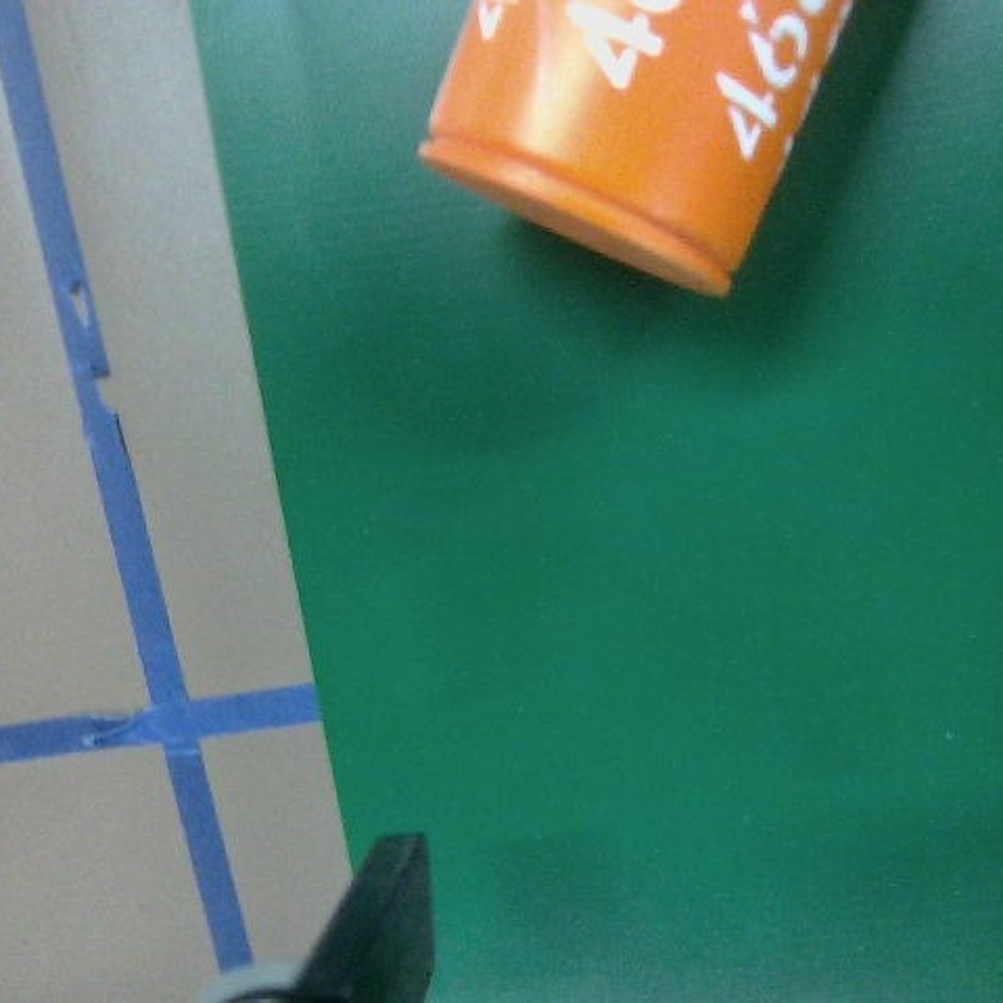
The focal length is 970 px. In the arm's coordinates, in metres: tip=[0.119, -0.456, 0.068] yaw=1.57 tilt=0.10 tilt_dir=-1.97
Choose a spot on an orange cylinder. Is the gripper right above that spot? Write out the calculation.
Orange cylinder: at (630, 124)
Spot straight below the gripper: (717, 843)
Error right in the image ≈ -0.008 m
Error up in the image ≈ 0.108 m
Image right, in the arm's axes = (cos(yaw), sin(yaw)) = (cos(1.57), sin(1.57)) = (0.001, 1.000)
Image up, in the arm's axes = (-sin(yaw), cos(yaw)) = (-1.000, 0.001)
Move = error right × image right + error up × image up = -0.008 × (0.001, 1.000) + 0.108 × (-1.000, 0.001) = (-0.108, -0.008) m
Target = tip + move = (0.119, -0.456) + (-0.108, -0.008) = (0.011, -0.464) m
Distance to move = √((-0.108)² + (-0.008)²) = 0.108 m
Lined up (within 0.02 m)? 0.108 ≥ 0.02, so no
